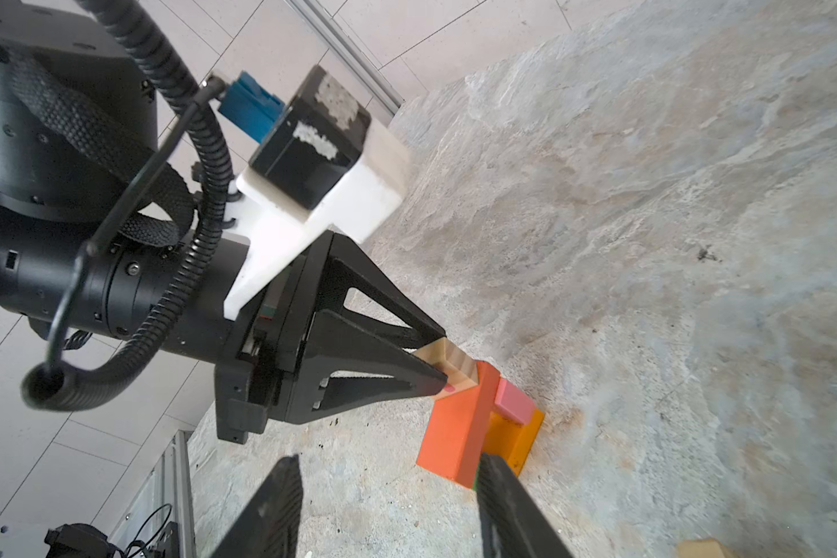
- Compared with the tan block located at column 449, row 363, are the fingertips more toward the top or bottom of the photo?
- The fingertips are nearer the bottom of the photo than the tan block located at column 449, row 363.
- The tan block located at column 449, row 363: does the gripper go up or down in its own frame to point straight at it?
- Shift down.
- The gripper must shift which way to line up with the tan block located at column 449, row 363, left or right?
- I'd say right.
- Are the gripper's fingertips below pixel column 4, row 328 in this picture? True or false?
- True.
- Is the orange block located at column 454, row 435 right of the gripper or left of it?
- Right for the orange block located at column 454, row 435.
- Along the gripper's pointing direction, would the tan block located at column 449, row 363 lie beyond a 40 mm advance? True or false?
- true
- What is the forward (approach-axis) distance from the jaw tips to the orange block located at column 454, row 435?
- 80 mm or so.
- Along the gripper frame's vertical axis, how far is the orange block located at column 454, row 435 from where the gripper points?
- Move the gripper 81 mm down.
